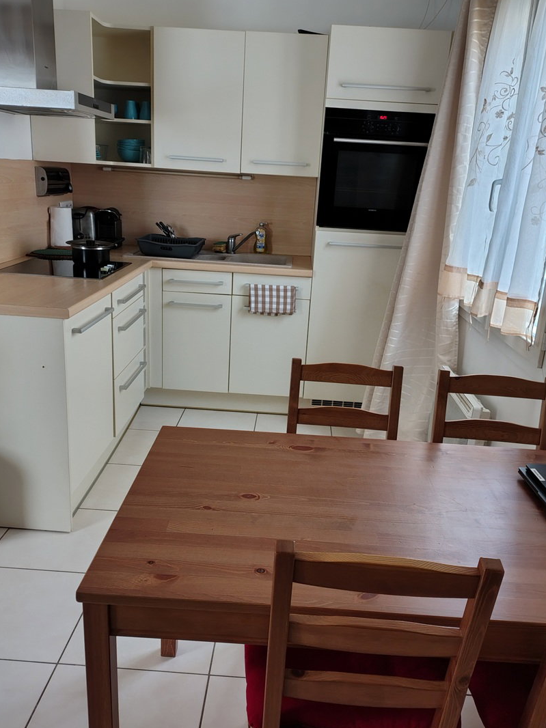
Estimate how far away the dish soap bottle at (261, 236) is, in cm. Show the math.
Edge pixels: (260, 222), (260, 253)
True size ≈ 20.0 cm
Apparent size = 253 - 222 = 31 px
Focal length ≈ 610 px
Distance from the camera = focal length * true size / apparent size = 610 * 20.0 / 31 = 393.5 cm
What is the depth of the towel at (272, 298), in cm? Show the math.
Edge pixels: (248, 300), (296, 300)
True size ≈ 27.0 cm
Apparent size = 296 - 248 = 48 px
Distance from the camera = focal length * true size / apparent size = 610 * 27.0 / 48 = 343.1 cm
